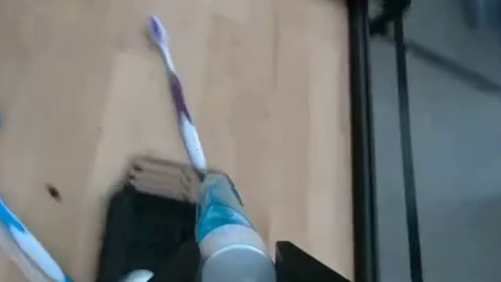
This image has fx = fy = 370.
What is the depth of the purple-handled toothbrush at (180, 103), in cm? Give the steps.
Real size: about 17.1 cm
Opposite edges: (153, 16), (202, 172)
Apparent size = sqrt((202 - 153)^2 + (172 - 16)^2) = 164 px
Depth = focal length * real size / apparent size = 370 * 17.1 / 164 = 38.6 cm
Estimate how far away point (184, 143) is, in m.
0.373
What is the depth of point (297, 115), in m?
0.441
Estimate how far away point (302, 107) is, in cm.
44.8
